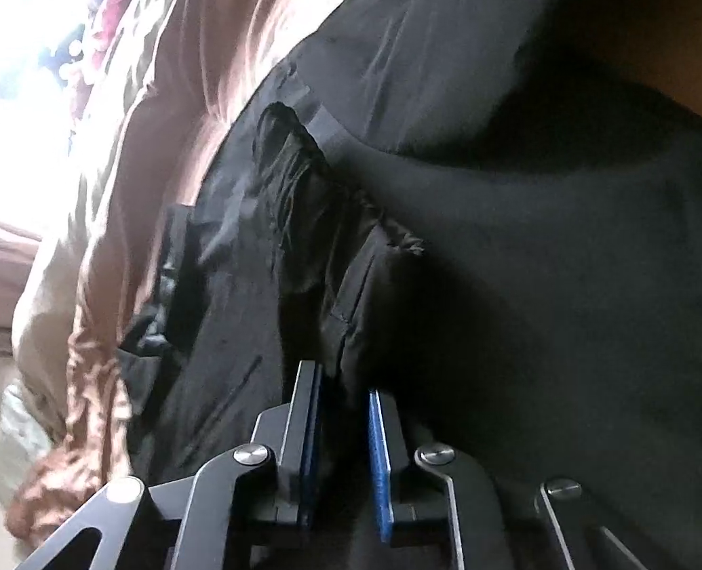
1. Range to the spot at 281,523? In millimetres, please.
Roughly 72 mm
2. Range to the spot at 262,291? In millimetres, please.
Roughly 198 mm
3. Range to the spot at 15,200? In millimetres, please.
Roughly 1108 mm
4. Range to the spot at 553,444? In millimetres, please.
Roughly 96 mm
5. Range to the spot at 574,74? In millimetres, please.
Roughly 113 mm
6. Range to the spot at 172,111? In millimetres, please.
Roughly 501 mm
